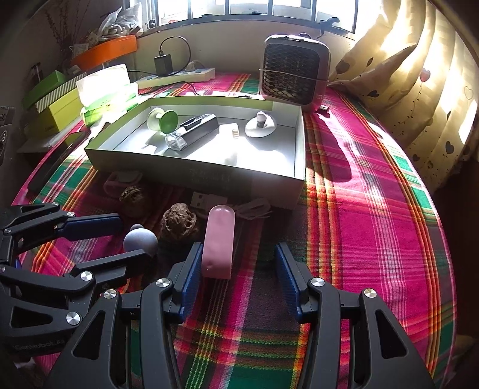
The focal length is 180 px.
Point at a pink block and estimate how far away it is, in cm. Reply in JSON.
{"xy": [217, 259], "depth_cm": 10.2}
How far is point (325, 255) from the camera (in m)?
0.124
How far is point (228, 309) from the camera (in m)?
0.102
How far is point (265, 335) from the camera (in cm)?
9.0
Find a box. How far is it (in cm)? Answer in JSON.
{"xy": [198, 165], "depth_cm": 13.3}
